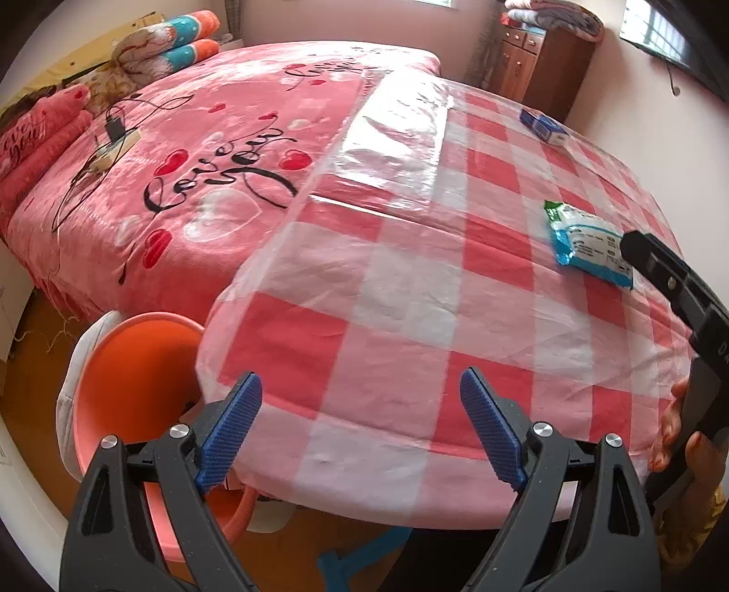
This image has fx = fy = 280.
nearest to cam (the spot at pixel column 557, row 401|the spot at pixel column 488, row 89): the spot at pixel column 557, row 401
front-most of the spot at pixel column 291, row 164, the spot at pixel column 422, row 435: the spot at pixel column 422, row 435
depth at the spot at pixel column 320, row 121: 0.447 meters
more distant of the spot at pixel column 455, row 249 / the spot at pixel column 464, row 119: the spot at pixel column 464, row 119
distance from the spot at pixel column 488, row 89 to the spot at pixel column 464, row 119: 2.215 meters
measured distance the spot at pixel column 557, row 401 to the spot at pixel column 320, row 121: 0.542 meters
